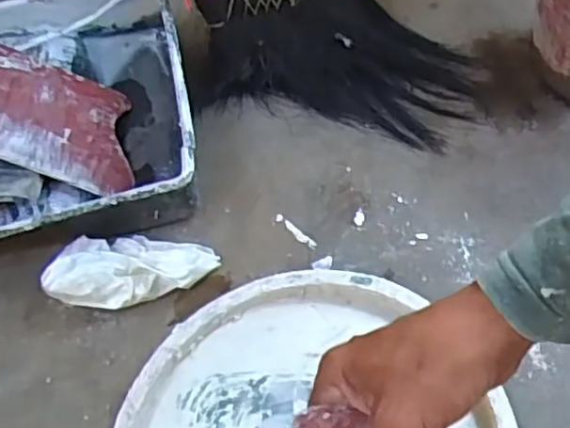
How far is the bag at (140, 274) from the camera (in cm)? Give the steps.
Endpoints: (44, 270), (217, 269)
Actual size ≈ 14.8 cm
Size in pixels = √((217 − 44)² + (270 − 269)²) = 173 px
Focal length ≈ 670 px
Distance from the camera = focal length × actual size ÷ size in pixels = 670 × 14.8 ÷ 173 = 57.3 cm
